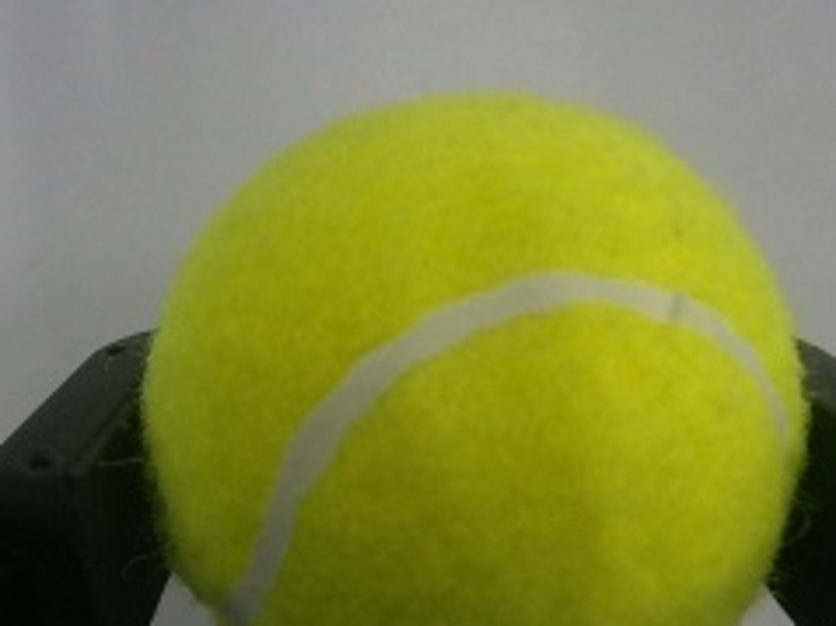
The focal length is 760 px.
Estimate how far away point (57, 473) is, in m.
0.070
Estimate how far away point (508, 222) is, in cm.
6.3
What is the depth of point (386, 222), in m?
0.064
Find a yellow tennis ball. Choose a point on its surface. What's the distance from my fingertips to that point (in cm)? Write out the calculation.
Where the fingertips would meet: pixel (453, 449), depth ≈ 11.2 cm
Yellow tennis ball: pixel (473, 417), depth ≈ 6.0 cm
Forward = object depth - fingertip depth = 6.0 - 11.2 = -5.2 cm
Right of the fingertips ≈ -0.3 cm
Down from the fingertips ≈ -0.6 cm
Distance = sqrt(forward^2 + right^2 + down^2) = sqrt((-5.2)^2 + (-0.3)^2 + (-0.6)^2) = 5.2 cm
